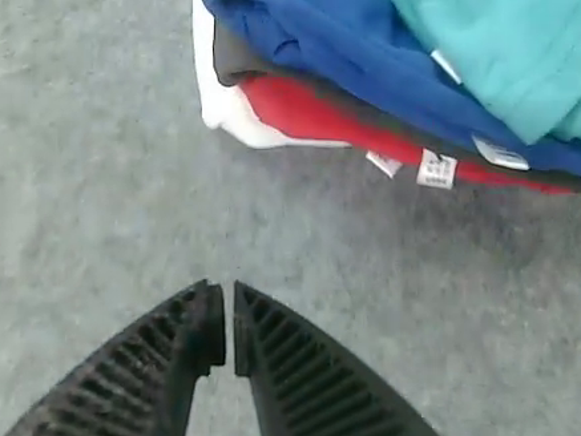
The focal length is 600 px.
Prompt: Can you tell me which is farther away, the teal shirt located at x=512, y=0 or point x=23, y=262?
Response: Point x=23, y=262.

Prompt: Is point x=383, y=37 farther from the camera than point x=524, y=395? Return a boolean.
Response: False

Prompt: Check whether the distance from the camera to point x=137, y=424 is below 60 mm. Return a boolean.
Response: False

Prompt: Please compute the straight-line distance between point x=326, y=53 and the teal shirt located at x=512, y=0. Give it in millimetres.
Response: 53 mm.

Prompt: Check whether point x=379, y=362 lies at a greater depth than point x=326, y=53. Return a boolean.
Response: True

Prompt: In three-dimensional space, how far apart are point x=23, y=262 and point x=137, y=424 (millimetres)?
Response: 165 mm.

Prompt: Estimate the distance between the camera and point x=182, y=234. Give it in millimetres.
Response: 245 mm.

